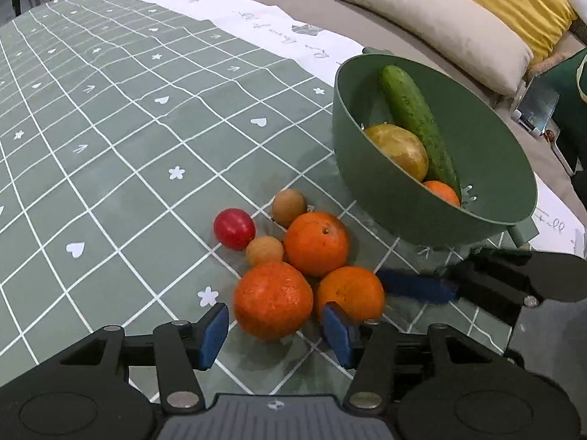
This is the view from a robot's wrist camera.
| the green bowl near 499,187 distance from viewpoint | 237 mm. |
| object width the red fruit near 233,225 | 28 mm. |
| the orange near 316,241 width, estimated | 41 mm. |
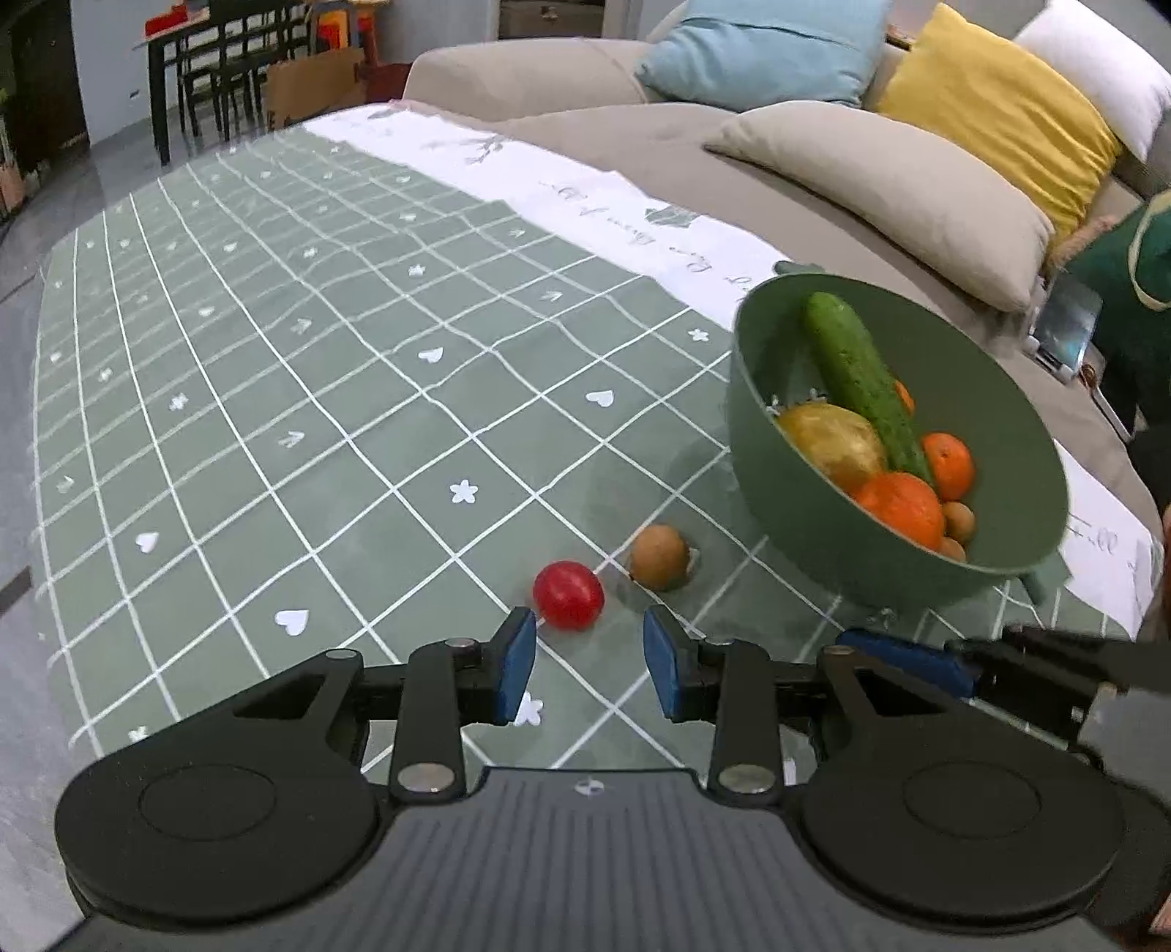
| the yellow pear-like fruit near 839,441 distance from viewpoint | 218 mm. |
| object width the red round fruit near 567,593 | 28 mm. |
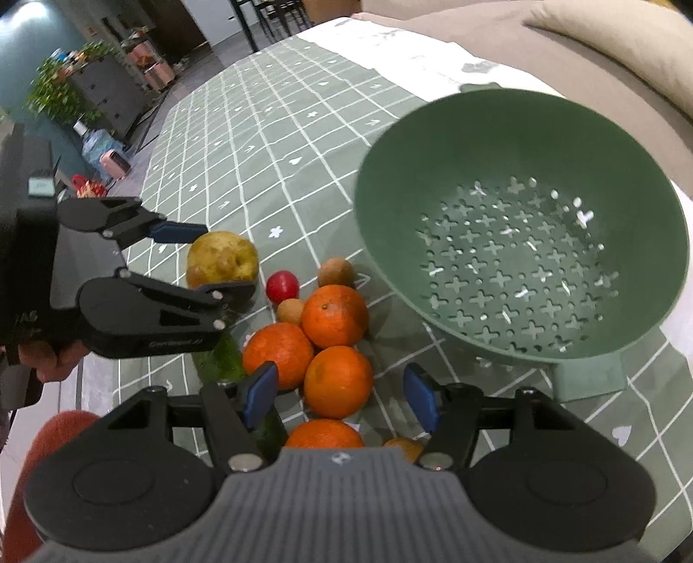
| the small brown fruit near 335,272 distance from viewpoint | 224 mm. |
| object width the red cherry tomato near 282,284 | 26 mm. |
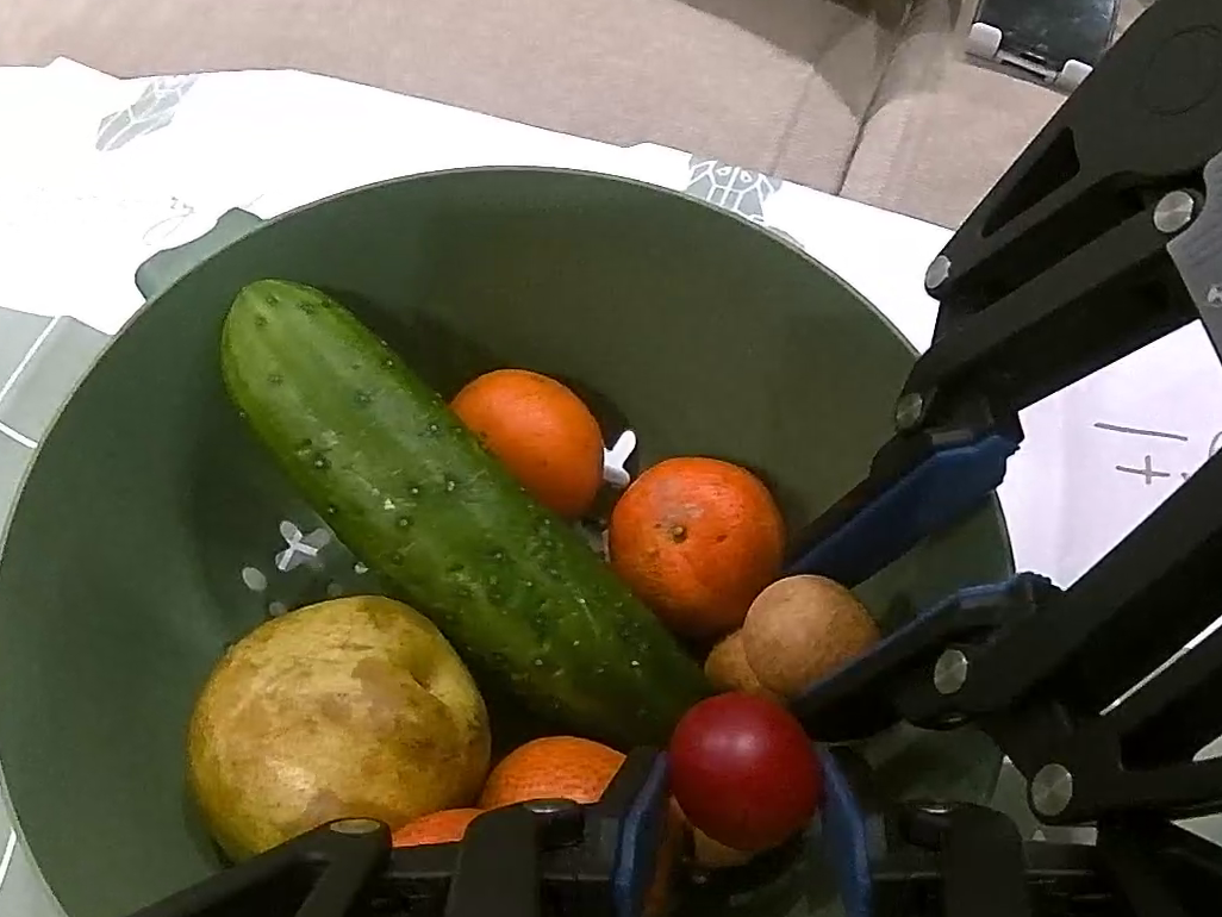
| the cucumber near 368,443 distance from viewpoint | 166 mm. |
